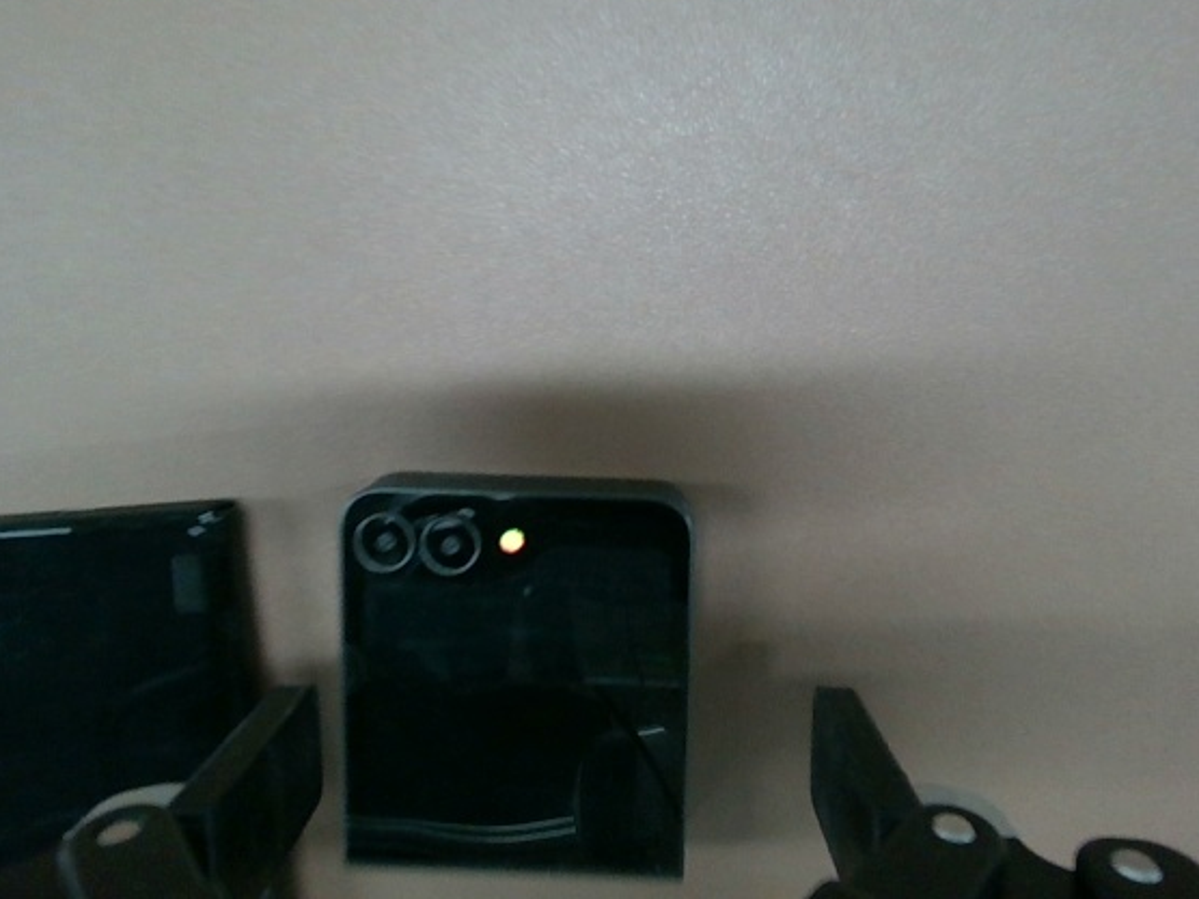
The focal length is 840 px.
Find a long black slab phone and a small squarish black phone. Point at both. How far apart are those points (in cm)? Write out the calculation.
Long black slab phone: pixel (83, 652), depth ≈ 17.5 cm
Small squarish black phone: pixel (516, 673), depth ≈ 16.2 cm
Offset in the image plane ≈ 9.3 cm
Depth offset = 17.5 - 16.2 = 1.3 cm
Distance = √(offset in the image plane² + depth offset²) = √(9.3² + 1.3²) = 9.4 cm
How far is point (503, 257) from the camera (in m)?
0.170
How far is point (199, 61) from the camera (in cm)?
16.7
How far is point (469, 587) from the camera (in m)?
0.160
